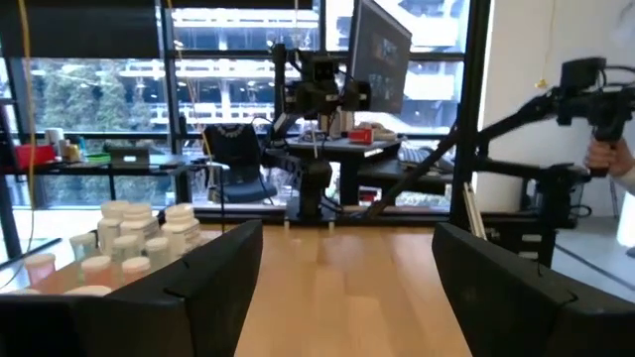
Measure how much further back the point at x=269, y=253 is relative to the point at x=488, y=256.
Something like 0.55 m.
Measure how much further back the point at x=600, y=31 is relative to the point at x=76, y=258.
Something like 1.99 m.
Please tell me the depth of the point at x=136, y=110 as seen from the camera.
I'd say 3.03 m.
